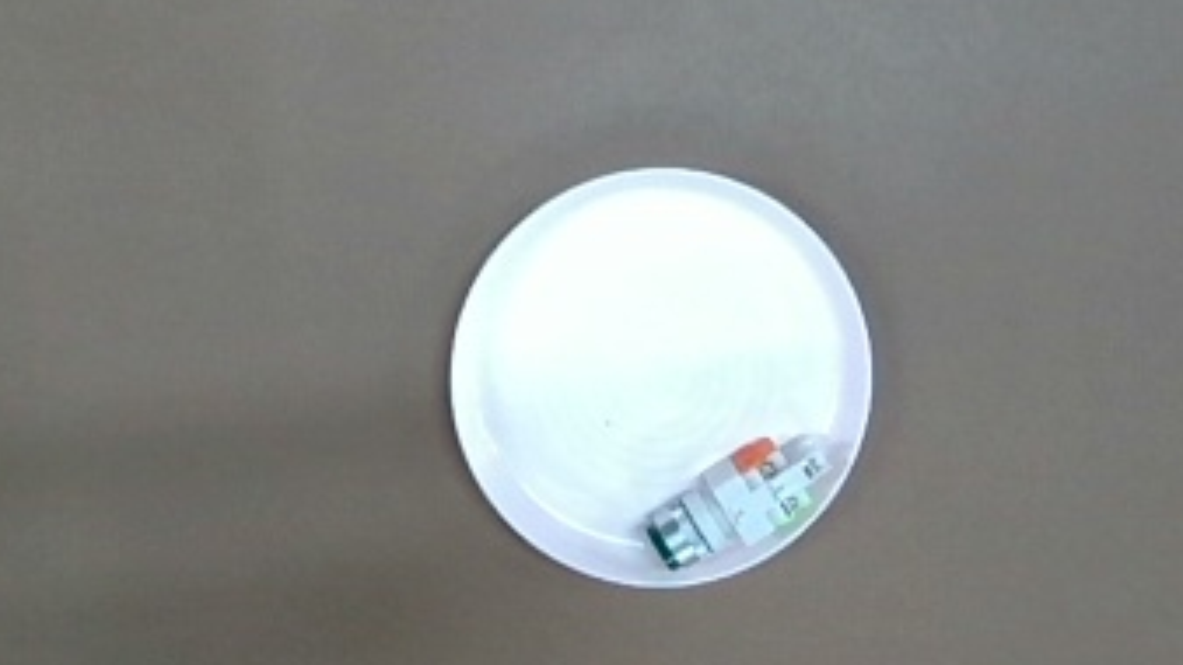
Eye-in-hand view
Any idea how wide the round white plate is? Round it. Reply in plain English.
Approximately 19 cm.
